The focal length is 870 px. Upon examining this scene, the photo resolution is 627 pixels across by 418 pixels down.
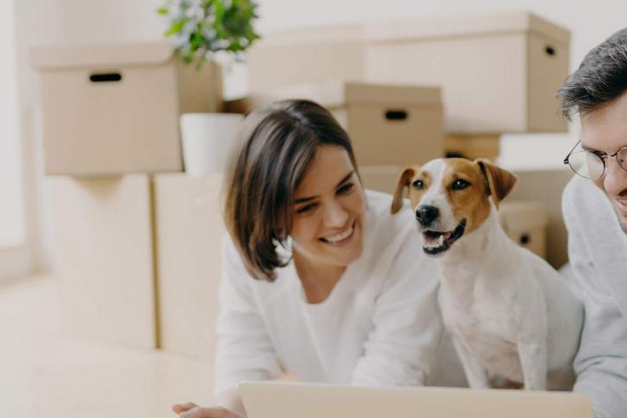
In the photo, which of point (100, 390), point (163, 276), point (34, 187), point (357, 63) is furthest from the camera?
point (34, 187)

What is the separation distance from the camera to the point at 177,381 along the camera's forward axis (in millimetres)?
2102

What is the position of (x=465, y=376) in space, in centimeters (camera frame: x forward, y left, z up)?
(179, -32, -35)

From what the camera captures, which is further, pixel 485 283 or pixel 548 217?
pixel 548 217

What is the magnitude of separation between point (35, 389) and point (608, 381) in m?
1.31

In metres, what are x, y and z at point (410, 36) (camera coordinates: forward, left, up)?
(2.70, -0.30, 0.53)

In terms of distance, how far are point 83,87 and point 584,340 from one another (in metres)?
1.57

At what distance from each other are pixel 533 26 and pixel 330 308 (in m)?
1.28

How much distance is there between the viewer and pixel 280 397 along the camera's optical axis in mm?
1065

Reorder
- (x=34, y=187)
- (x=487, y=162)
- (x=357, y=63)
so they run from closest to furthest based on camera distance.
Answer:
(x=487, y=162) → (x=357, y=63) → (x=34, y=187)

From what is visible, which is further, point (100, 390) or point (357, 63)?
point (357, 63)

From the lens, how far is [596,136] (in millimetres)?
1190

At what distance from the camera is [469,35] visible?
2.58m

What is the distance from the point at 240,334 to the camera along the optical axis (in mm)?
1670

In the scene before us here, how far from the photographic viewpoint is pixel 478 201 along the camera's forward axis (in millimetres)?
1444

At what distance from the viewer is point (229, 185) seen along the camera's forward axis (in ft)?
4.99

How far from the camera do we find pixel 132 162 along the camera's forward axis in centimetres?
249

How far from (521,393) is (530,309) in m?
0.55

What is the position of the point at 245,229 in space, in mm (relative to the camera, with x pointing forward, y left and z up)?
(1504, 116, -36)

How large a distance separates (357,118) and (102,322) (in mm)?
970

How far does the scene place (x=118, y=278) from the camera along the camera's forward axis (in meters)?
2.51

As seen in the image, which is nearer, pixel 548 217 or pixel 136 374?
pixel 136 374

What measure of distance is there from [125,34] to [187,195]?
2.40 m
